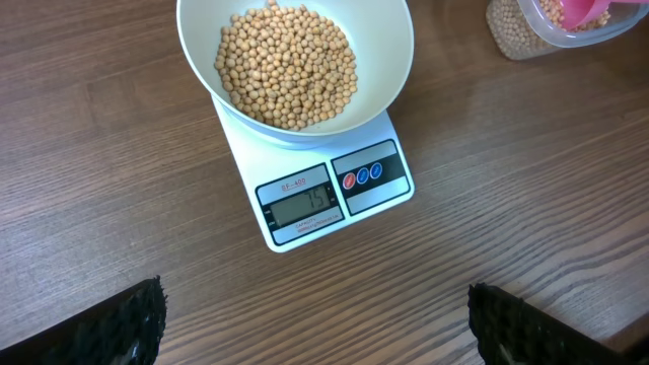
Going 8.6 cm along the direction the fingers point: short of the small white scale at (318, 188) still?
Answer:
Yes.
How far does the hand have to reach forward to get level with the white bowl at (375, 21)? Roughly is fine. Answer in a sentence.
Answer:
The white bowl lies ahead of the gripper tips, along the gripper axis, by 24 cm.
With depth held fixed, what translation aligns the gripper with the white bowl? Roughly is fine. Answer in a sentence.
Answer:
The in-plane displacement between the gripper axis and the white bowl amounts to 4 cm right and 7 cm up.
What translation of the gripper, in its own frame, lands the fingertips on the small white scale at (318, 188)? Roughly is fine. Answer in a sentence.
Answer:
Using the gripper's own axes, the move from the fingertips to the small white scale at (318, 188) is 1 cm left, 6 cm down and 20 cm forward.
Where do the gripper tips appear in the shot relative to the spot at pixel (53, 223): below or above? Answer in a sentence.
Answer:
In the shot, the gripper tips are below the spot at pixel (53, 223).
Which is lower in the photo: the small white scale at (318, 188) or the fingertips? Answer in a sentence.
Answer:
In the photo, the fingertips appear lower than the small white scale at (318, 188).
